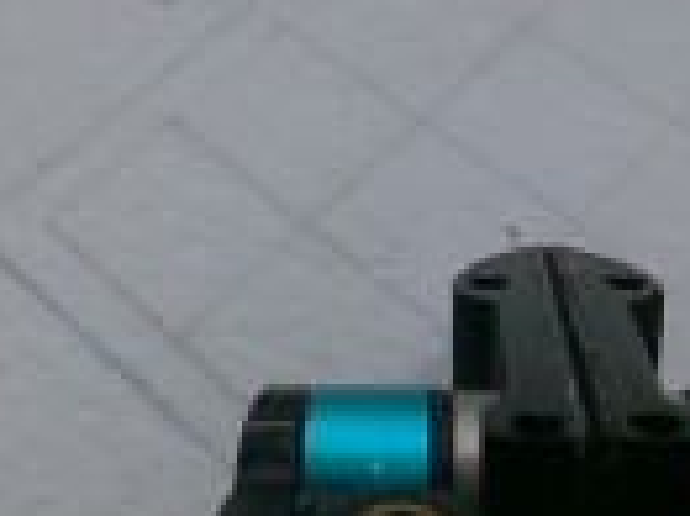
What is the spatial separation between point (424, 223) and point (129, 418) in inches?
1.55

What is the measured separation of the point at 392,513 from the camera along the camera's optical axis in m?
0.071

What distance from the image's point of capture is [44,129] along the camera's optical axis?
147mm

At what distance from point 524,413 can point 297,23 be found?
0.285ft

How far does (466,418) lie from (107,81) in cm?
8.5

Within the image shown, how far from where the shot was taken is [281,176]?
0.454ft

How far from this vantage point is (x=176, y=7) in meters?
0.156

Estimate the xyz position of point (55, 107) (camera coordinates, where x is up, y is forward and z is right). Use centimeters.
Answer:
(1.9, 14.8, -3.6)

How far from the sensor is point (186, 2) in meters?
0.156

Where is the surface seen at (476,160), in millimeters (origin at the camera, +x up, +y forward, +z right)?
(12, 137, 16)

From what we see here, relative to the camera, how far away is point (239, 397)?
0.123 meters

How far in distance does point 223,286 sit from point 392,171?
0.080 ft

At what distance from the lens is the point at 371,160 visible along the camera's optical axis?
0.454 ft

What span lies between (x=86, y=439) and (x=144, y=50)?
0.055 metres

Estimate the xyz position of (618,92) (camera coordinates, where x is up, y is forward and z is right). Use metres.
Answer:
(0.020, 0.140, 0.034)

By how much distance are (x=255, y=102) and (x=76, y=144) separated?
0.023 m

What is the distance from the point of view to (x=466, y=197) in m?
0.134

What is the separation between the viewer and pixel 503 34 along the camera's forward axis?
0.147m
